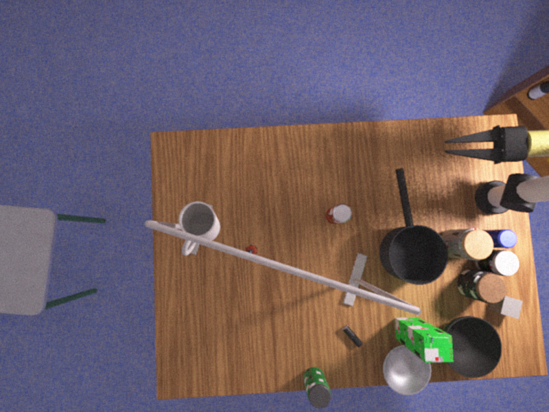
Operator: Looking at this photo, what's the depth of the bowl at <473, 346>?
1) 51 cm
2) 104 cm
Robot: 2
Operator: In this picture, how far from the camera is the spot at pixel <399, 330>?
1) 31 cm
2) 56 cm
3) 17 cm
4) 101 cm
Robot: 4
Operator: Range to the pot at <412, 246>?
1) 199 cm
2) 106 cm
3) 57 cm
Robot: 2
Operator: Calculate the distance from the jar at <499, 263> to the mug at <198, 223>.
1) 151 cm
2) 85 cm
Robot: 2
Operator: what's the real distance the bowl at <473, 346> to the pot at <412, 246>
1) 35 cm
2) 83 cm
3) 23 cm
4) 54 cm
Robot: 1
Operator: Give the depth of the spot at pixel <208, 213> relative to the camera.
1) 74 cm
2) 44 cm
Robot: 1
Operator: between the jar at <499, 263> and the mug at <198, 223> which is further from camera
1) the jar
2) the mug
Robot: 1
Operator: So how far is the spot at pixel <388, 314> from the spot at pixel <279, 252>?
1) 38 cm
2) 68 cm
3) 122 cm
4) 217 cm
Robot: 1
